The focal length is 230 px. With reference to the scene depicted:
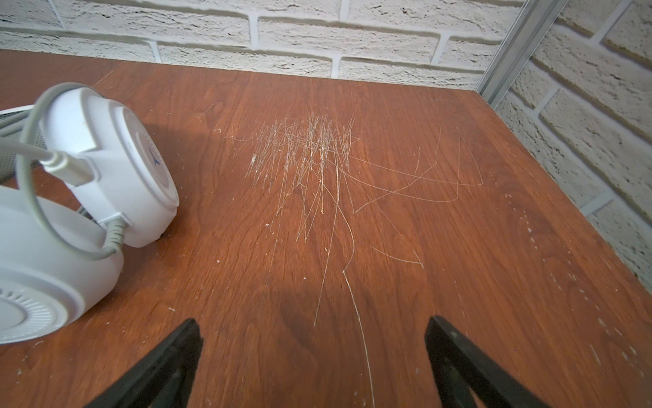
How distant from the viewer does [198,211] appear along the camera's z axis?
20.5 cm

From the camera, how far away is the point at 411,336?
0.157m

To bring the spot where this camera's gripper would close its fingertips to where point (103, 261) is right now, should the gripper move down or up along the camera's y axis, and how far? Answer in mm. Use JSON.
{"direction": "up", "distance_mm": 19}

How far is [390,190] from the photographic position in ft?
0.785

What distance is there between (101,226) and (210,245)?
7.3 centimetres

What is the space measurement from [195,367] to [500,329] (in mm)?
197

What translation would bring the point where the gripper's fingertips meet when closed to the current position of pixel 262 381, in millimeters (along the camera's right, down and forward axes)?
(-28, 51, 42)

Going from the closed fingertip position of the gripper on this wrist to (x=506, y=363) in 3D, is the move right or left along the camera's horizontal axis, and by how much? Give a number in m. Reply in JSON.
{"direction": "right", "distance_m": 0.130}

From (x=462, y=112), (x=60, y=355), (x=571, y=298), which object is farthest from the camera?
(x=462, y=112)

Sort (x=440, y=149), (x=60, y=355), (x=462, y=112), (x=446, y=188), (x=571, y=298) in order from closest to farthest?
(x=60, y=355) → (x=571, y=298) → (x=446, y=188) → (x=440, y=149) → (x=462, y=112)

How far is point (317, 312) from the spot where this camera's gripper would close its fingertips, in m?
0.072

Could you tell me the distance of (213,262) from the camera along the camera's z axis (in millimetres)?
178

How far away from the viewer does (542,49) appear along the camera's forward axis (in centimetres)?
34.5

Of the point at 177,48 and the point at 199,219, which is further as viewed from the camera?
the point at 177,48

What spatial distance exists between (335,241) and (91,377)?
172 millimetres

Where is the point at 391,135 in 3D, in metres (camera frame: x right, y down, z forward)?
(0.103, -0.077, 0.298)

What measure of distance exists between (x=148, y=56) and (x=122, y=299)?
41.5 centimetres

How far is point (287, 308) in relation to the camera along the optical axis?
0.162 m

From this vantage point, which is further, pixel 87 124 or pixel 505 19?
pixel 505 19

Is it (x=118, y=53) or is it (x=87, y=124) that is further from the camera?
(x=118, y=53)

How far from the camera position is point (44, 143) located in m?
0.111

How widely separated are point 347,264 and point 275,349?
0.249ft

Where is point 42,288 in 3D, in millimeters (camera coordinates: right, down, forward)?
(-122, 38, 104)

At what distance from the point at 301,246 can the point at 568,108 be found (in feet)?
1.308

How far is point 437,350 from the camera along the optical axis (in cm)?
9.0

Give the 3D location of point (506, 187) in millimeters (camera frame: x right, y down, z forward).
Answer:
(216, -12, 254)

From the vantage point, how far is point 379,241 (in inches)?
7.90
